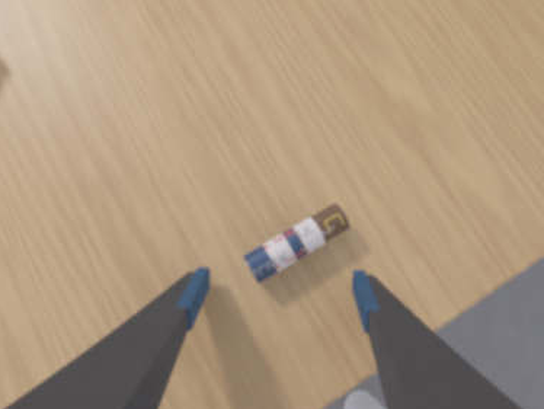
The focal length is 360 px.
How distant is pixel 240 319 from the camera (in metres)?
0.167

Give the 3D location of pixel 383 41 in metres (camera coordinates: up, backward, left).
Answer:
(0.095, -0.205, -0.065)

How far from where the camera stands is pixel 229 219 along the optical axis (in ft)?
0.585

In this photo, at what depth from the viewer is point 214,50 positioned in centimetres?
20.1

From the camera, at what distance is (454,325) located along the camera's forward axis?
3.504 ft

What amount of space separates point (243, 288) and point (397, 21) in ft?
0.582

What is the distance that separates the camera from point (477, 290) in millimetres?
172

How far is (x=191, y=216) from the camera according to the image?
17.8cm

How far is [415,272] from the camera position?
0.173m

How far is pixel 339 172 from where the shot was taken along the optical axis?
7.29 inches

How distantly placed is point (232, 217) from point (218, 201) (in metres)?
0.010

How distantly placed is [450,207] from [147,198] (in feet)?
0.500

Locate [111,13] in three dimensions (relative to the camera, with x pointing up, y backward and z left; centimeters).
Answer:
(10.5, -20.5, 8.8)
